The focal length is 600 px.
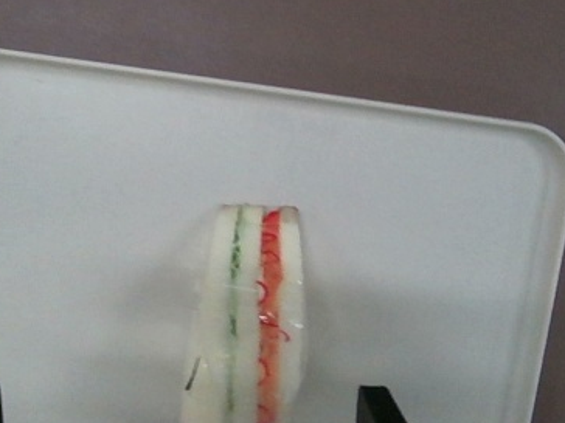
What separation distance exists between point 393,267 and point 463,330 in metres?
0.060

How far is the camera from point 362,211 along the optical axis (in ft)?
1.212

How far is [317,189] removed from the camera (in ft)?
1.198

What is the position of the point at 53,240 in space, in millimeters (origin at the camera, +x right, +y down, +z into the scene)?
(-138, 18, 351)

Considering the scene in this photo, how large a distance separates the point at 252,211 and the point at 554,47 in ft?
0.679

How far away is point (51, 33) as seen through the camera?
0.342m

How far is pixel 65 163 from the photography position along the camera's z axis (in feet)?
1.140

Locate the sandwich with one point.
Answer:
(249, 341)

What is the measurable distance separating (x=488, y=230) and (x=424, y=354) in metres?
0.086

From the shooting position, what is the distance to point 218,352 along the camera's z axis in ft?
0.975

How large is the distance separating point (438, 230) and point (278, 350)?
5.38 inches

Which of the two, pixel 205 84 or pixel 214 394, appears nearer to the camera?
pixel 214 394

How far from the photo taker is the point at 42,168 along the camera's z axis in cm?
34.6

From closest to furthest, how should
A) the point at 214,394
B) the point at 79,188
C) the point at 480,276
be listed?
1. the point at 214,394
2. the point at 79,188
3. the point at 480,276

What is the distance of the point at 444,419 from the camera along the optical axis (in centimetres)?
38.8

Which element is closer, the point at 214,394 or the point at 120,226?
the point at 214,394

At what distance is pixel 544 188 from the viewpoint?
380 mm

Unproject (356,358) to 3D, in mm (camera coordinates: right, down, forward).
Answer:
(45, 91, 378)
